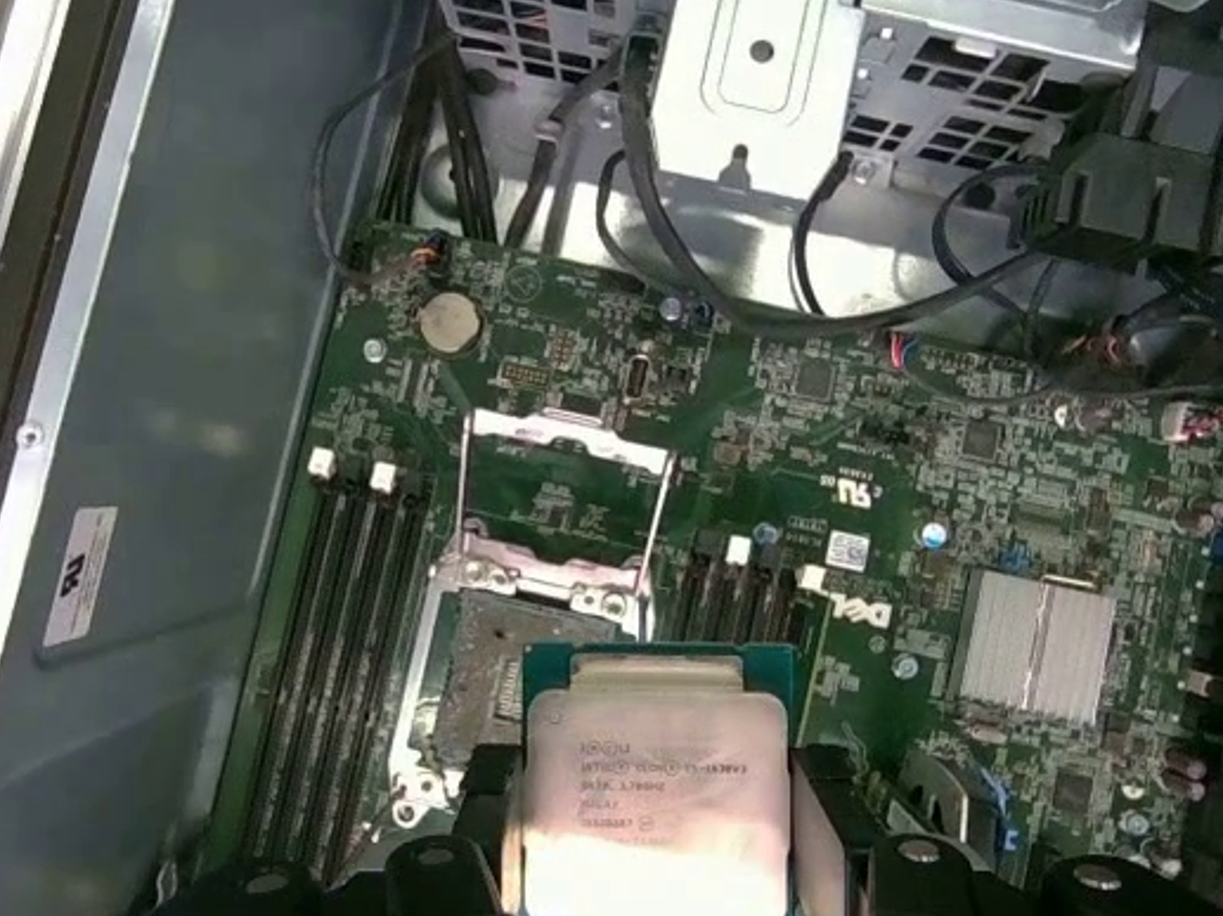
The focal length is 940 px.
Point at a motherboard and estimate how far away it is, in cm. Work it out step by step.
Pixel: (980, 571)
Endpoints: (279, 538), (1181, 707)
Size in pixels = sqrt((1181 - 279)**2 + (707 - 538)**2) = 918 px
Actual size ~ 30.2 cm
Depth = focal length * actual size / size in pixels = 940 * 30.2 / 918 = 30.9 cm
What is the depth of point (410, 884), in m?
0.103
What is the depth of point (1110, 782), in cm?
30.2
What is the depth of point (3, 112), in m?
0.351
